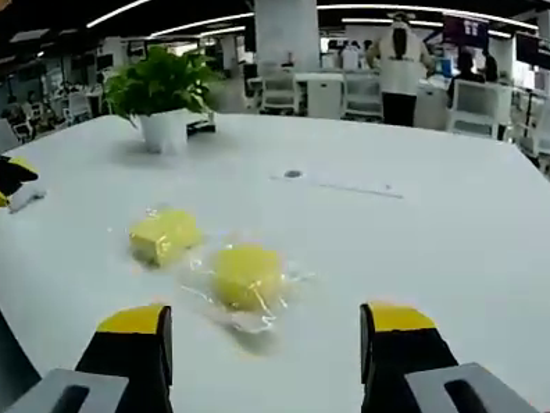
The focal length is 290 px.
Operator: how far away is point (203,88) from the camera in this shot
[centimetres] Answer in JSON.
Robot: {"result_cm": 81.0}
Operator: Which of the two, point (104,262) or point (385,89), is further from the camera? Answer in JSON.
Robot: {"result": "point (385,89)"}
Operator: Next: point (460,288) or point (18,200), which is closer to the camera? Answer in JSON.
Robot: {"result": "point (460,288)"}
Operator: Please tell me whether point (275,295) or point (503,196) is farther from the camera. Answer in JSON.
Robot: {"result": "point (503,196)"}
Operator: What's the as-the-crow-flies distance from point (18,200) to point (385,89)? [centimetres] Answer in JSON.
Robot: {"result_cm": 276.6}
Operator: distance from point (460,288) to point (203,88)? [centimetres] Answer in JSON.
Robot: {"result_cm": 81.4}
